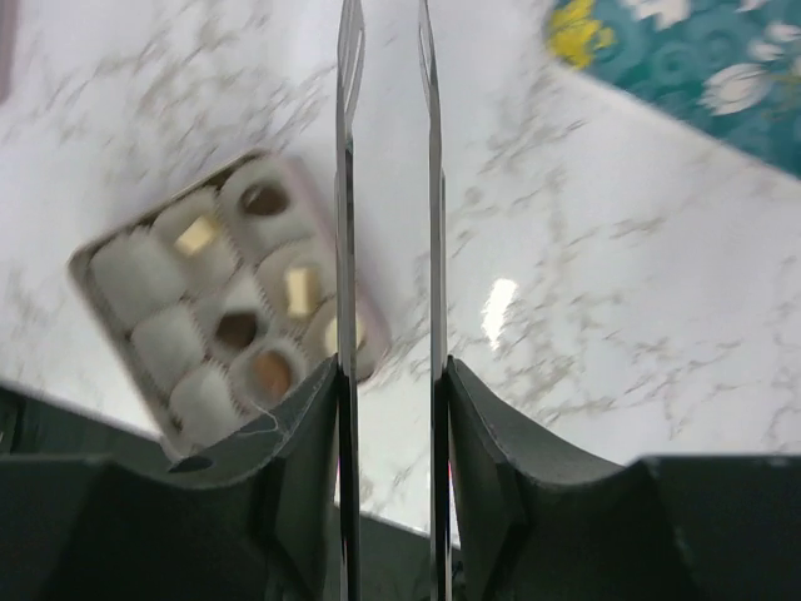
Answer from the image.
Prompt: fingers to the brown chocolate at x=238, y=326 how far
[metres]
Response: 0.257

